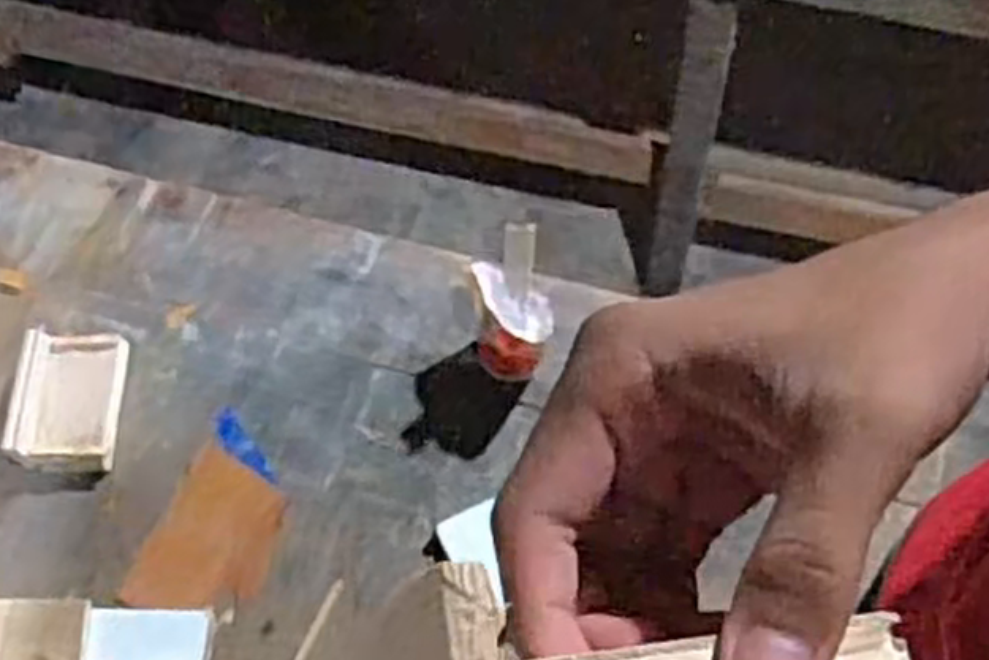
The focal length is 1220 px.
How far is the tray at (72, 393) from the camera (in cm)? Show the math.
Edge pixels: (81, 335), (58, 475)
Real span ≈ 9.0 cm
Apparent span = sqrt((81 - 58)^2 + (475 - 335)^2) = 142 px
Depth = focal length * real span / apparent span = 1220 * 9.0 / 142 = 77.3 cm
